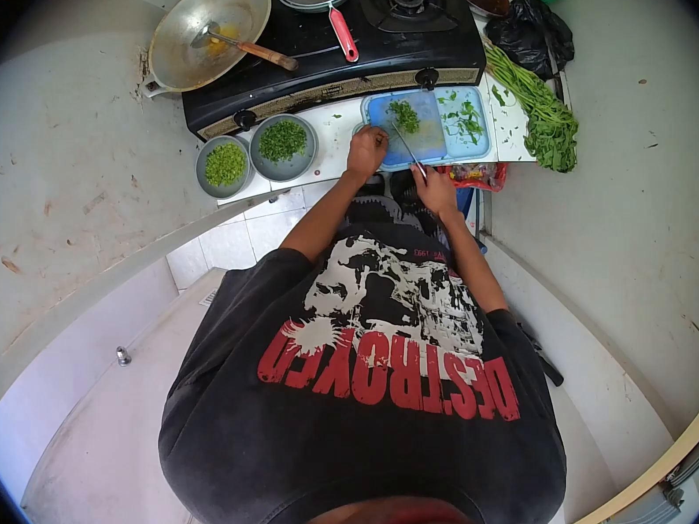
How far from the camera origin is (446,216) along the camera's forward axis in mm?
530

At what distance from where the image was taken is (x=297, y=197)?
1.50 metres

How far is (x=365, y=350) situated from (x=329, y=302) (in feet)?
0.30

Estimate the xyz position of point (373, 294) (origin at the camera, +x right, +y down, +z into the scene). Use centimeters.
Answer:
(2.8, 3.9, 32.6)

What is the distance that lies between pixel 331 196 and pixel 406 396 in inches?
14.96

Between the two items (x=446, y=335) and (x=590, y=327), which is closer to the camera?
(x=446, y=335)

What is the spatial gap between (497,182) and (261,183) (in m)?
1.00

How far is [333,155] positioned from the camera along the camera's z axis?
0.63m

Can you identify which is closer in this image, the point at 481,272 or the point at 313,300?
the point at 313,300

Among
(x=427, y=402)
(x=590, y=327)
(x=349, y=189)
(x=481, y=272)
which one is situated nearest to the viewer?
(x=427, y=402)

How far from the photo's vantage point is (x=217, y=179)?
63.8 centimetres

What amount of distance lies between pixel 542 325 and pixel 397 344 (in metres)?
0.91

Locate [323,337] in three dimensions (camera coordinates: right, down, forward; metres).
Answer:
(-0.027, 0.076, 0.264)

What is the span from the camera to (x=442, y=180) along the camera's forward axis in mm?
547

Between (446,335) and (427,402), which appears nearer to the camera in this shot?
(427,402)

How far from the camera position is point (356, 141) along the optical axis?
52.9 centimetres

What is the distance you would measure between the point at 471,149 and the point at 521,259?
676 millimetres

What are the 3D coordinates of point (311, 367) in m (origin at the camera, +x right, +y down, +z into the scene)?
(-0.035, 0.094, 0.229)

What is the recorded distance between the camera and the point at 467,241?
18.79 inches

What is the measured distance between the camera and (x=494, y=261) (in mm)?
1297

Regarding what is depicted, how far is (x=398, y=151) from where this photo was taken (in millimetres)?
597

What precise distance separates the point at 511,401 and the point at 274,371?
246 mm

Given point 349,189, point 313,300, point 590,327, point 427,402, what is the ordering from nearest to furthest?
point 427,402
point 313,300
point 349,189
point 590,327
